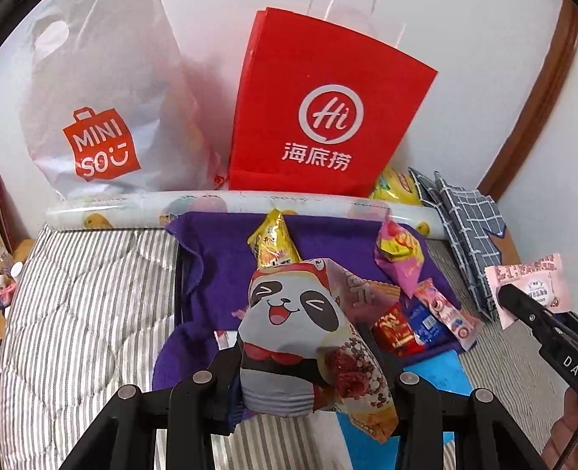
(1) Any idea how far the surface at (86, 205) is from the surface at (173, 175)? Round it. Tell me briefly.
Solution: Roughly 12 centimeters in a straight line.
(2) how much further back is the surface at (502, 221) compared to the surface at (86, 205)
Round it. Answer in a sentence.
Solution: The surface at (502, 221) is farther by 23 centimeters.
(3) How much farther than the surface at (180, 337) is the surface at (208, 193) from the camera? Round it. Tell me briefly.
Solution: 12 centimeters.
(4) How far from the camera would you say the surface at (505, 375) is? Round it. Tell me briefly.
Solution: Approximately 25 centimeters.
(5) What is the depth value of the surface at (173, 175)? Round it. Answer in a sentence.
Solution: It's roughly 29 centimeters from the lens.
(6) At what distance from the camera does the surface at (226, 111) appear? Round it. Tell me briefly.
Solution: Around 38 centimeters.
(7) Now find how far the surface at (502, 221) is from the surface at (180, 337). Round it. Tell me briefly.
Solution: Estimated: 69 centimeters.
